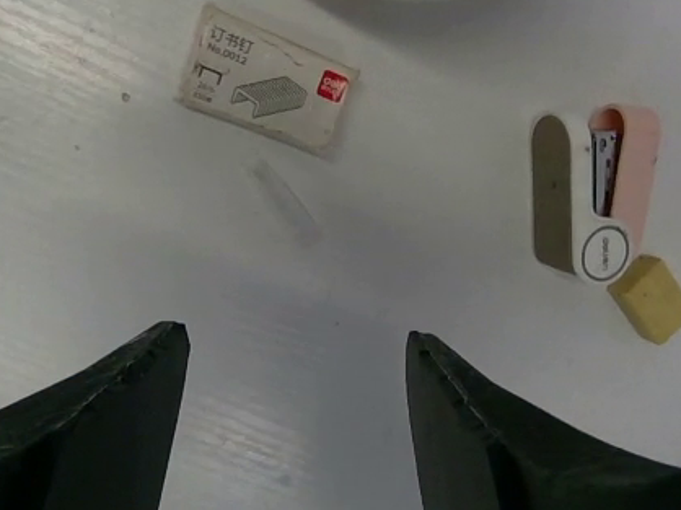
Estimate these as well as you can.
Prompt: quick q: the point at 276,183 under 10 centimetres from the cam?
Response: No.

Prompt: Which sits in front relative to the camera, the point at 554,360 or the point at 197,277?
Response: The point at 197,277.

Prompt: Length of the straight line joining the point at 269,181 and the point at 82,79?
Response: Approximately 6.9 centimetres.

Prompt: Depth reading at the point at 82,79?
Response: Approximately 20.1 centimetres.

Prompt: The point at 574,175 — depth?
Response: Approximately 22.8 centimetres.

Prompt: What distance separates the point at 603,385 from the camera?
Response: Approximately 28.4 centimetres.

